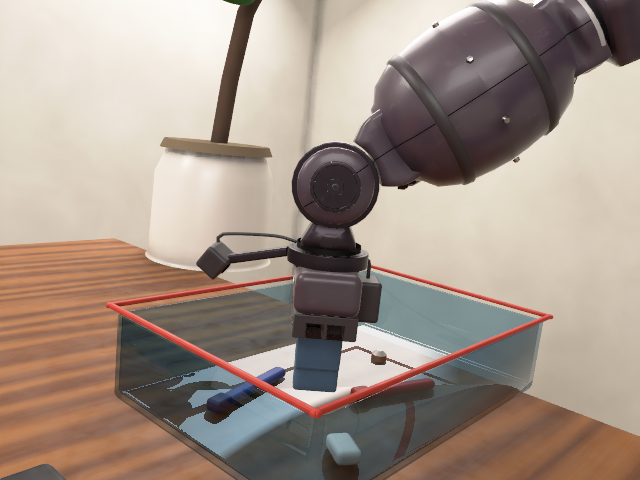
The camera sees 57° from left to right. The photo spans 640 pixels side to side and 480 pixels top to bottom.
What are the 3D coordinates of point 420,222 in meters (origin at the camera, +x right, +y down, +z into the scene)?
(0.409, -0.071, 2.415)

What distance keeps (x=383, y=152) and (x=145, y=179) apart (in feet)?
6.210

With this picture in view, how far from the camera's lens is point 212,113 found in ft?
7.832

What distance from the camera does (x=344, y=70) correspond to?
2.630m

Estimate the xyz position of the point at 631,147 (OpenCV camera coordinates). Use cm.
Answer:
(98.7, -29.3, 187.8)

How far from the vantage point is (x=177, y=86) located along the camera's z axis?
224.4cm

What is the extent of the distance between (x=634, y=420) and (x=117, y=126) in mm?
2004

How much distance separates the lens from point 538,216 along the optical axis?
2.090 metres

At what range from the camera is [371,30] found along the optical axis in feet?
8.266

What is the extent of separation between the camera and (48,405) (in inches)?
22.92

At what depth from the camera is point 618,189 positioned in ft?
6.269

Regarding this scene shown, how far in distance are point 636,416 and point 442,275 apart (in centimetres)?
81.8

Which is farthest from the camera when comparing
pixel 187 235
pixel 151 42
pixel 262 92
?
pixel 262 92

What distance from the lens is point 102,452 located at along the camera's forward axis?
51.2cm

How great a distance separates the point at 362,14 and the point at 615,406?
1.811m

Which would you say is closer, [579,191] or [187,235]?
[187,235]

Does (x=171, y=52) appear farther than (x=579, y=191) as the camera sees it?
Yes

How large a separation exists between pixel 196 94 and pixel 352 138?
0.708m

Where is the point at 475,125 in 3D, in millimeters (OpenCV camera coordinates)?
(114, -84, 434)

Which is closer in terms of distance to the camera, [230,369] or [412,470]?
[230,369]

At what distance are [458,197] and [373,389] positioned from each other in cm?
191.4

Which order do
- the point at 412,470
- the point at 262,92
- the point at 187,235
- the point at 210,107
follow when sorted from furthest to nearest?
the point at 262,92
the point at 210,107
the point at 187,235
the point at 412,470

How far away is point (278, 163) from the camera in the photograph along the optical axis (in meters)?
2.713
